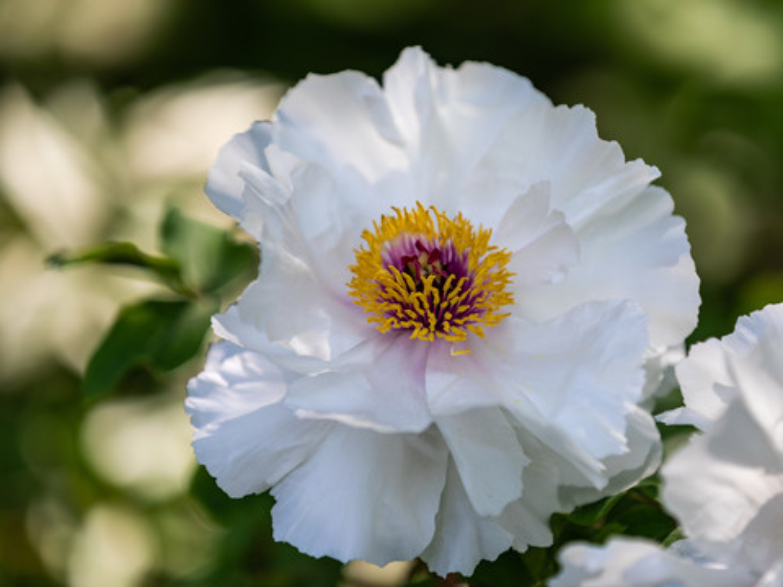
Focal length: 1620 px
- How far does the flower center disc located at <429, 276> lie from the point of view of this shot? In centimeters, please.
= 49.3
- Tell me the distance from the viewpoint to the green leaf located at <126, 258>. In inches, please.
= 22.1
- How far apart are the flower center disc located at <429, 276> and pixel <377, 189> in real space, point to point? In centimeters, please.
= 3.8
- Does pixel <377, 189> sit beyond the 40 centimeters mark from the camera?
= Yes
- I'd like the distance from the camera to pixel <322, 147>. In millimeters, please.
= 513
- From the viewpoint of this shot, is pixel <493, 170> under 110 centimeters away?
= Yes
